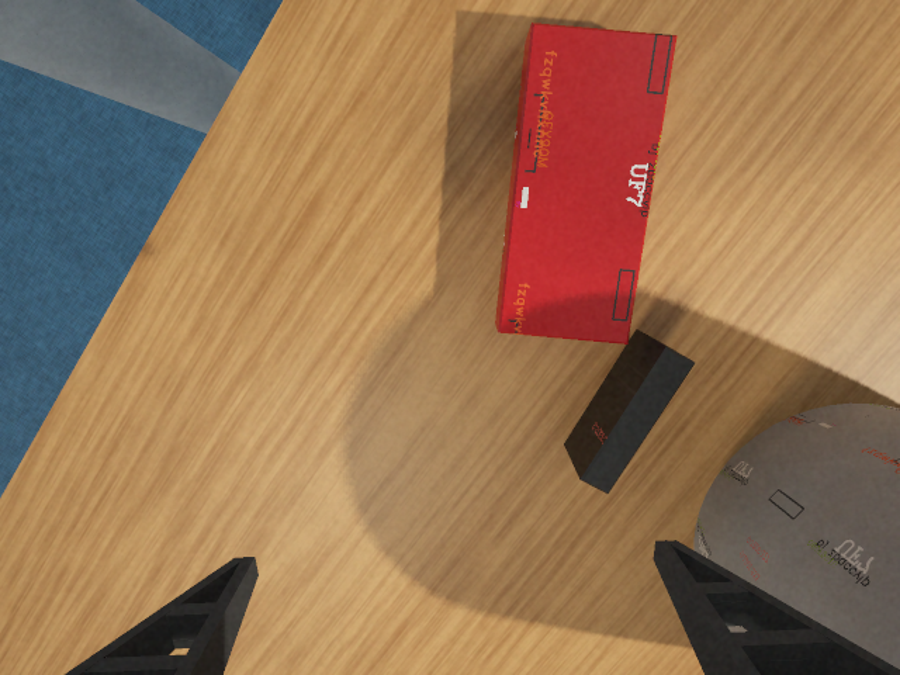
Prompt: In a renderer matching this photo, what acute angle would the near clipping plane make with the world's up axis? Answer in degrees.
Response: 78

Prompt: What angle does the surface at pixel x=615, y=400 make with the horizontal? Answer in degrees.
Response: 90

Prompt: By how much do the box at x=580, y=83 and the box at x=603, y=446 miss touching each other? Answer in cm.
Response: 0.6

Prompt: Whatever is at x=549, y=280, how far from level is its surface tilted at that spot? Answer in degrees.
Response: 0

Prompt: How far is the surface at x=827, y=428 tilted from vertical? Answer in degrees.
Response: 7

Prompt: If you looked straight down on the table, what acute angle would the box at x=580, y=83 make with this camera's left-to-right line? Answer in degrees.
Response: 85

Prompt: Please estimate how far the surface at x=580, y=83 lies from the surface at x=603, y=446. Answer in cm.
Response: 11.5

